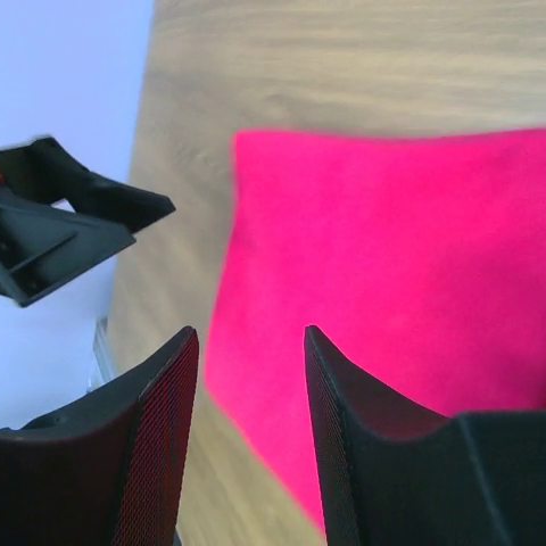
[request] What's the along-axis gap between the gripper tips and the pink cloth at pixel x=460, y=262? Tell me briefly.
[reply] Approximately 4.4 cm.
[request] lateral offset of the pink cloth from the end effector's fingertips. Tell me briefly.
[reply] It comes to 8.7 cm to the right.
